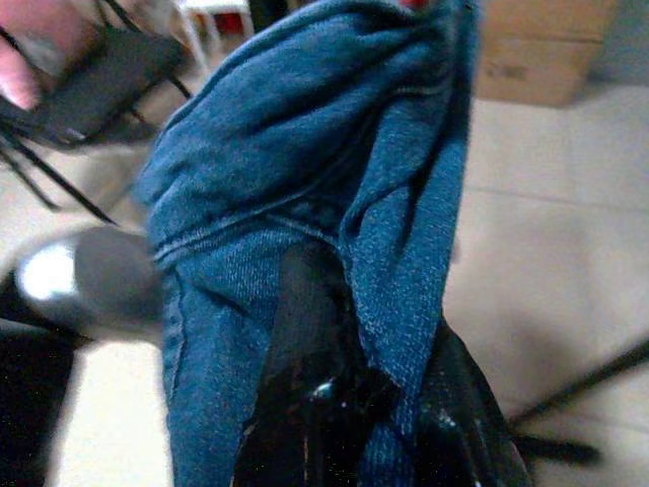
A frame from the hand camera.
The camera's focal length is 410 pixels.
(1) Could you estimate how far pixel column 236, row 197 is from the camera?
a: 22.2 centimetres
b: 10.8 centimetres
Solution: b
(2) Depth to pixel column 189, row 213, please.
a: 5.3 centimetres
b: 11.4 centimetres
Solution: b
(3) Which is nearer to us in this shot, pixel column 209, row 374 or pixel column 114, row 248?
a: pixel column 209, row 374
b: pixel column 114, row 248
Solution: a
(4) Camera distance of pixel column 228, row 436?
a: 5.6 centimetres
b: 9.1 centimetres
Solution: b
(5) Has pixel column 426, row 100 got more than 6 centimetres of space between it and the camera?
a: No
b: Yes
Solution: b
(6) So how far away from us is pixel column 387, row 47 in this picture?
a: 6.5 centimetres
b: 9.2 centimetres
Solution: b
